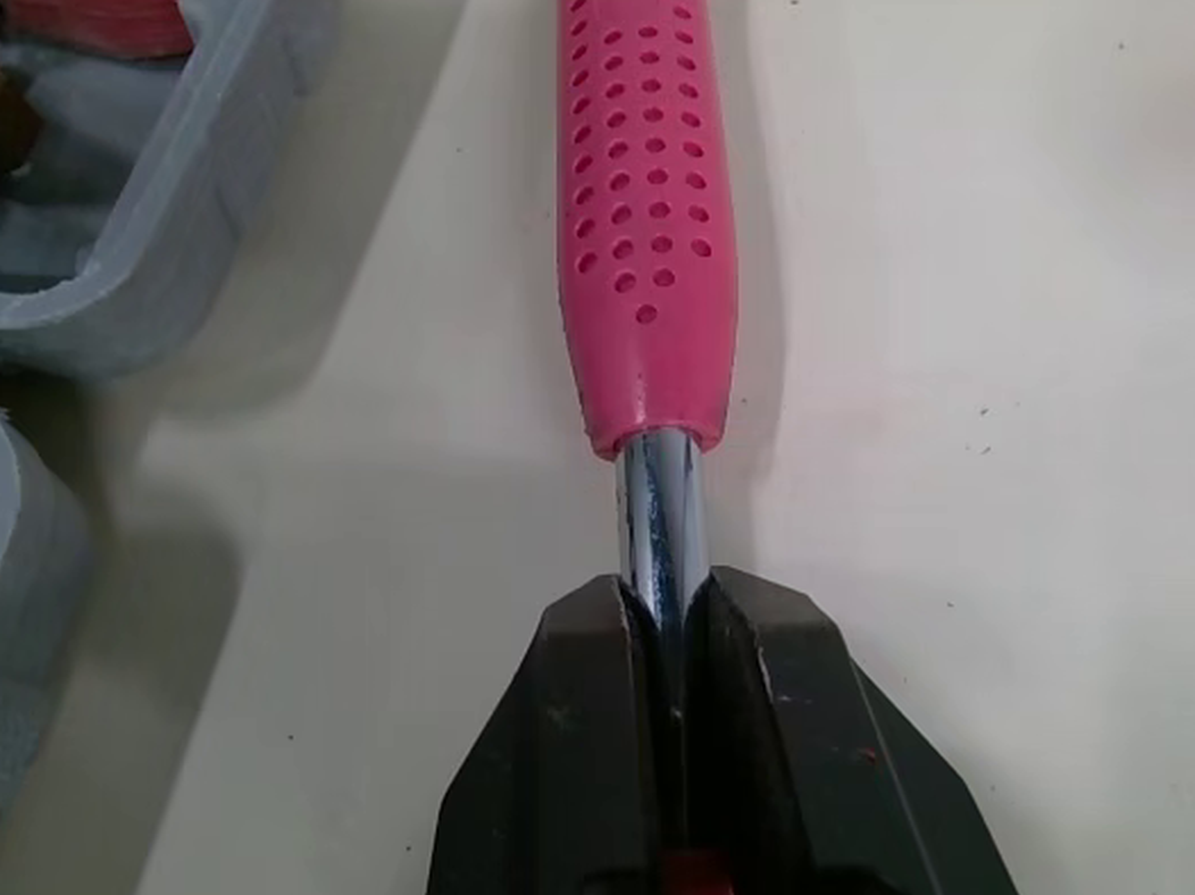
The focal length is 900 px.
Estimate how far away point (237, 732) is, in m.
0.102
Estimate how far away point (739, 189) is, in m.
0.124
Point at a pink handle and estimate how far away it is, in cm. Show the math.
Pixel: (646, 232)
Edges: (560, 220), (732, 220)
Span in the image = 732 − 560 = 172 px
Physical span ≈ 2.0 cm
Distance = focal length × physical span ÷ span in the image = 900 × 2.0 ÷ 172 = 10.5 cm
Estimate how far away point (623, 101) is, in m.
0.108
